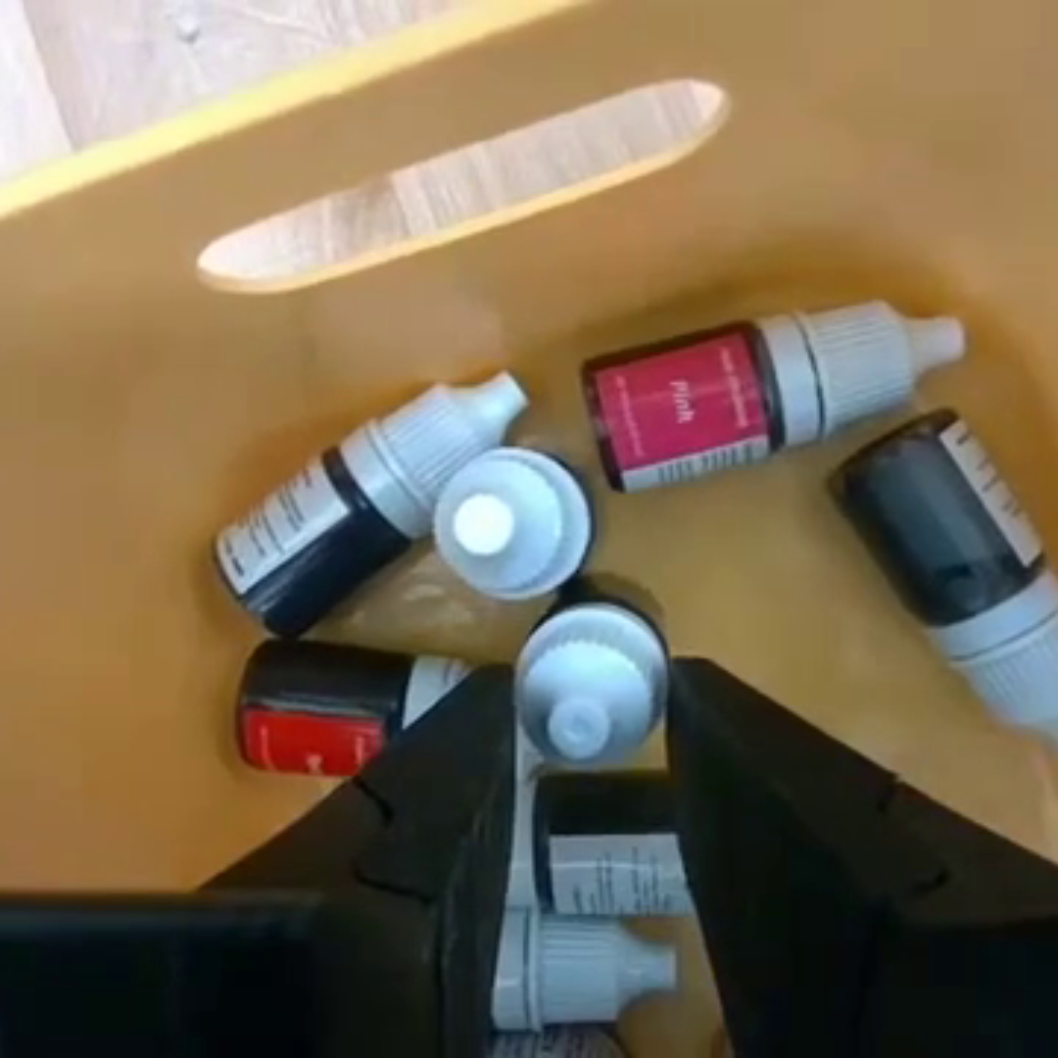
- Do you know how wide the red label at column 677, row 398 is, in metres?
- ~0.014 m.
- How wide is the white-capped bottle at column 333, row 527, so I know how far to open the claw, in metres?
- ~0.017 m.
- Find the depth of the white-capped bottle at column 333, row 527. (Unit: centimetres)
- ~13.0 cm.
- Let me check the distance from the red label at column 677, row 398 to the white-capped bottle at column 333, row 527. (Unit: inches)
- ~1.9 in.
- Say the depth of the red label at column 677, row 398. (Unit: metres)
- ~0.122 m.
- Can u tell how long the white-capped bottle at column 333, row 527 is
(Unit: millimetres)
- ~49 mm.
